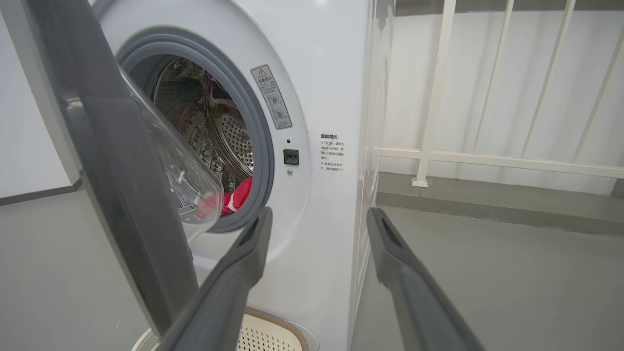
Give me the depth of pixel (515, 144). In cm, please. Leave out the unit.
105.6
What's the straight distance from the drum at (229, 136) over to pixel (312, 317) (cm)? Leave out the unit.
62.5
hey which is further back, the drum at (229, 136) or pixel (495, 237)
pixel (495, 237)
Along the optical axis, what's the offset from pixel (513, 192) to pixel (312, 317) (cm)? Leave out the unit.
-67.3
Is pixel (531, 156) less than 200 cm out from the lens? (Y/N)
Y.
